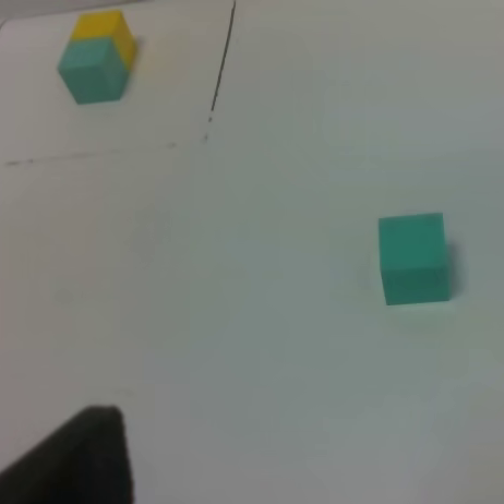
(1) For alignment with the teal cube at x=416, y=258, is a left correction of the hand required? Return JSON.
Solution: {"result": false}
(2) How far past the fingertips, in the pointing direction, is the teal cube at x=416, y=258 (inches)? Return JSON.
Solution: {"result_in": 10.3}
